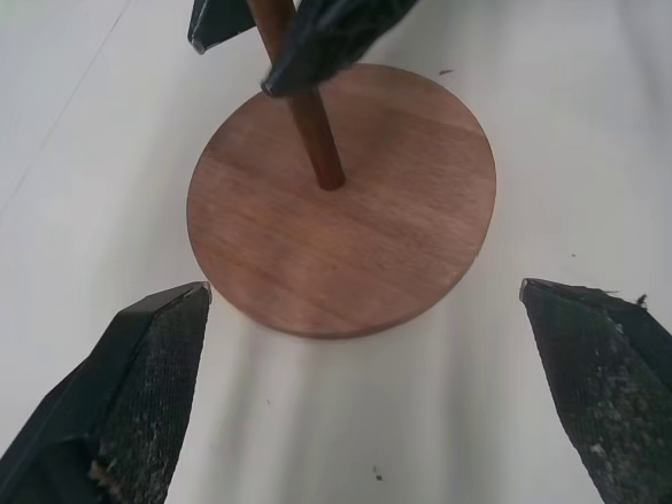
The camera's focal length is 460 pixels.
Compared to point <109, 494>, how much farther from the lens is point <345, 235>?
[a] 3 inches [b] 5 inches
[b]
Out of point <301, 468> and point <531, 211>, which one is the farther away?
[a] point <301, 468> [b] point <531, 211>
[b]
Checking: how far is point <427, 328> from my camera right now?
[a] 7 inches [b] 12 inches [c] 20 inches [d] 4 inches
[a]
